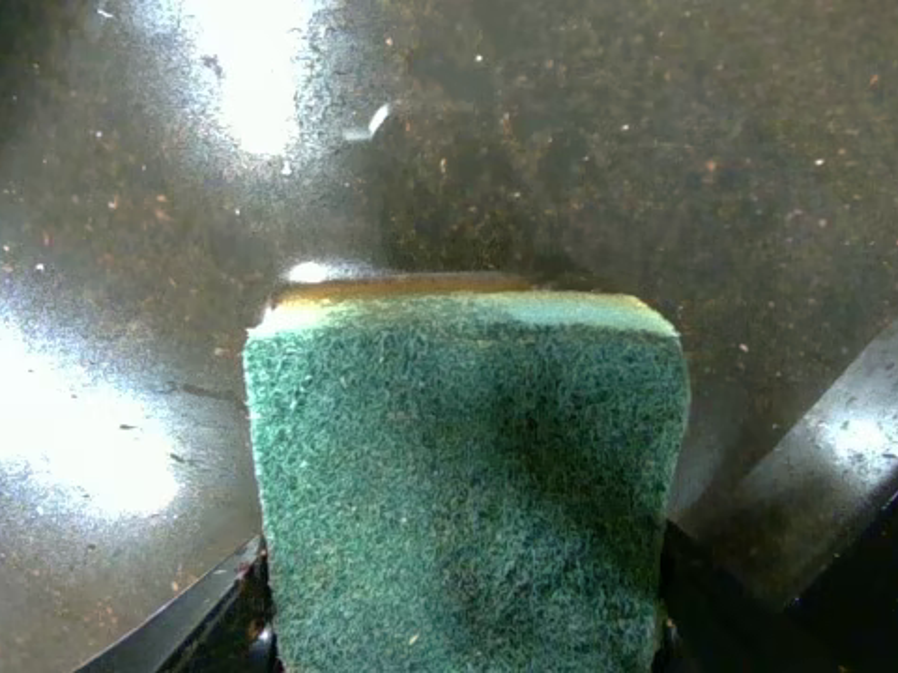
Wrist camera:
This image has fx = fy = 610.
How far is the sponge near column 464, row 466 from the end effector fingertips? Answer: Approx. 27 millimeters
